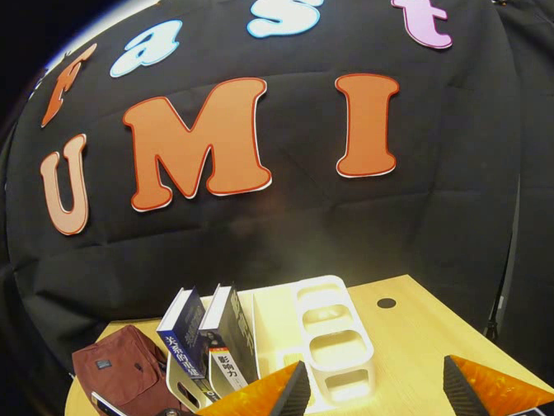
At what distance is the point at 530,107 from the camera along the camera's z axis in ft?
1.50

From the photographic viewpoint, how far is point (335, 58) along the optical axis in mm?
523

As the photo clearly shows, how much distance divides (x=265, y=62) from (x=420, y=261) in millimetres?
765

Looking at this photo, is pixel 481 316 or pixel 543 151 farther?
pixel 481 316

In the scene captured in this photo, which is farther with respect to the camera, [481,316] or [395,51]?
[481,316]

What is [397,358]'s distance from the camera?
1.343ft

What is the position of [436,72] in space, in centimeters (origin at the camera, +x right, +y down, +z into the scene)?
(37.2, -44.0, 53.2)

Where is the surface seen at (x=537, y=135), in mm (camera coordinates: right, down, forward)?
(695, -290, 459)

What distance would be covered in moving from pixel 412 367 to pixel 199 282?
583mm

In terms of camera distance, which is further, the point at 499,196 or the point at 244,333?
the point at 499,196

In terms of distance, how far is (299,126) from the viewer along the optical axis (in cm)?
56.6

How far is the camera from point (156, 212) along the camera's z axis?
2.019 ft

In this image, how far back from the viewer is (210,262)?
0.68 meters

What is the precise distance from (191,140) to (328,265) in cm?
51.3

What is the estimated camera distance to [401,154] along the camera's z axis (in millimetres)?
598

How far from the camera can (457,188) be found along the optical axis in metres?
0.62

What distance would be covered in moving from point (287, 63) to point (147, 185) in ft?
1.43
